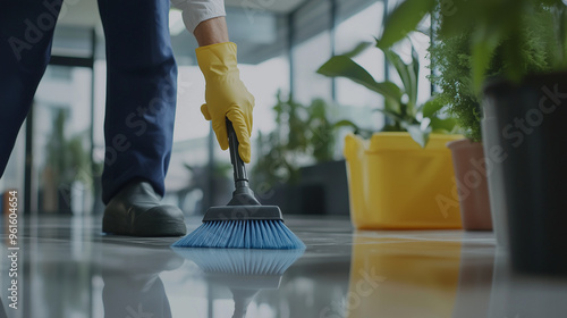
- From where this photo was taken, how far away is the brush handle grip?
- Roughly 1.63 meters
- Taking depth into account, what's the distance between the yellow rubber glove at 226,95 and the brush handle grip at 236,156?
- Roughly 0.16 meters
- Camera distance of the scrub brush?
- Roughly 1.51 meters
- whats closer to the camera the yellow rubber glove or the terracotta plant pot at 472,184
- The yellow rubber glove
